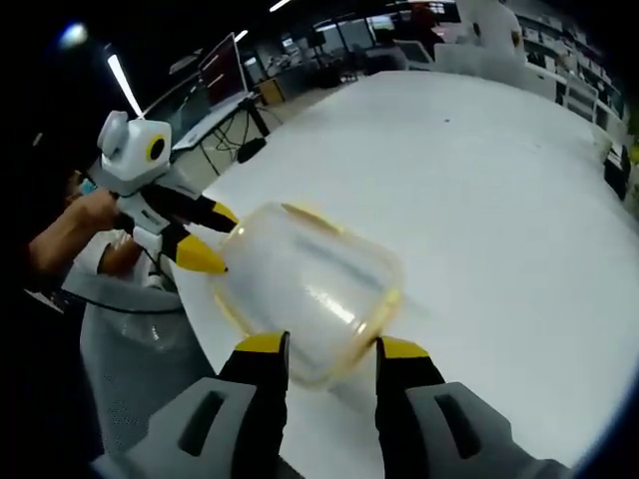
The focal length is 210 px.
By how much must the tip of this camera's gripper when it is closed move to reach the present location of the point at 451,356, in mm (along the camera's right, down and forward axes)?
(94, 42, 10)

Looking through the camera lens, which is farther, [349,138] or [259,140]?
[259,140]

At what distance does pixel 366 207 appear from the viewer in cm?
26.7

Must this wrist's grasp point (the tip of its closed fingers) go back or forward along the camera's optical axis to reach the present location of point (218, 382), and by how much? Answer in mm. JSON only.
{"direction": "back", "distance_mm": 75}

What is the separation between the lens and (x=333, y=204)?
29.1 cm

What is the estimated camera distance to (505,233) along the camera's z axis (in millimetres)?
176

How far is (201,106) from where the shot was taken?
3.703 meters

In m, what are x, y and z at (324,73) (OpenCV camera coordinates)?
(-0.065, -3.807, 3.648)

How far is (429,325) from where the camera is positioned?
0.161 m

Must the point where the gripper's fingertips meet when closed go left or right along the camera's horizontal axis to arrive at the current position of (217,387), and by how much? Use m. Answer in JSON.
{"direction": "left", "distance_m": 0.048}

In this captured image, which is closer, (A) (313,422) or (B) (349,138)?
(A) (313,422)

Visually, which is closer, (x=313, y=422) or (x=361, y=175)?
(x=313, y=422)

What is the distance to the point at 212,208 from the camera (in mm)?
205

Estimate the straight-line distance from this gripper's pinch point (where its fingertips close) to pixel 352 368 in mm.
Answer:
63

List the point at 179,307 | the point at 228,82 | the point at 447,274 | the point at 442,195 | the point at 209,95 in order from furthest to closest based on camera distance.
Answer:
the point at 209,95
the point at 228,82
the point at 179,307
the point at 442,195
the point at 447,274

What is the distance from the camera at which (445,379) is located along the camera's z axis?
128 mm

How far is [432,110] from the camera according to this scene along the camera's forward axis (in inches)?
15.06

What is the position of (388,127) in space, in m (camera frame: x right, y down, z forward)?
(0.126, -0.238, 0.379)

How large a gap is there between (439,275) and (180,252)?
236 mm

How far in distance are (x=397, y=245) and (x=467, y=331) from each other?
0.116 metres

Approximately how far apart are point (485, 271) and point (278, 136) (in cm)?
59.7

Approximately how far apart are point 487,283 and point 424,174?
0.577 ft

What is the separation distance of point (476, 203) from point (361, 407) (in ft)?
0.839

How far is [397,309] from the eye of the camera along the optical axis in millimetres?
180

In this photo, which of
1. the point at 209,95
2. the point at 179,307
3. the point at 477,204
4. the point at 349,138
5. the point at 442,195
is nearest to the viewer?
the point at 477,204

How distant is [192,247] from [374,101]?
1.958 ft

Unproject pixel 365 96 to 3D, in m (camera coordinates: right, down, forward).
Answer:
(0.122, -0.470, 0.556)
